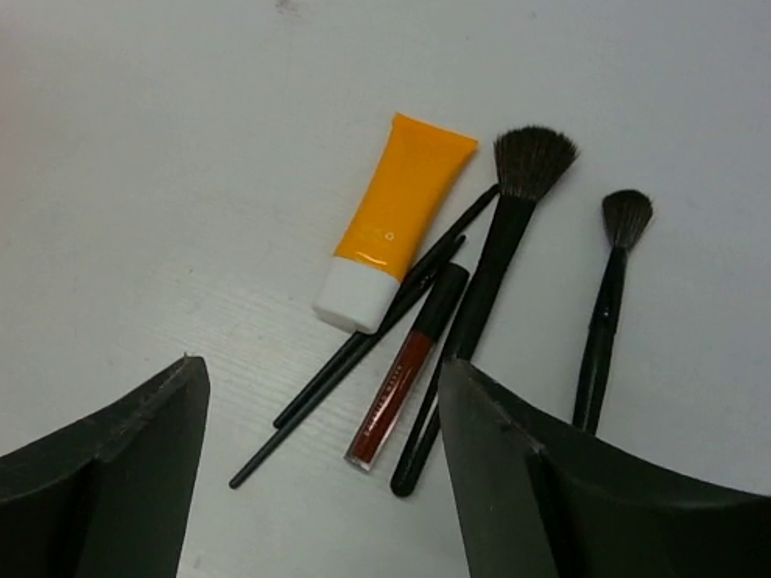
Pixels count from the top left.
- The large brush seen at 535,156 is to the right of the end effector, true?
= Yep.
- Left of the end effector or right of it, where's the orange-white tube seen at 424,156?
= right
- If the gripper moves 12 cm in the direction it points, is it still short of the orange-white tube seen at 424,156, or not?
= Yep.
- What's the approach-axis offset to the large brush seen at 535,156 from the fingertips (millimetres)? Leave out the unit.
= 163
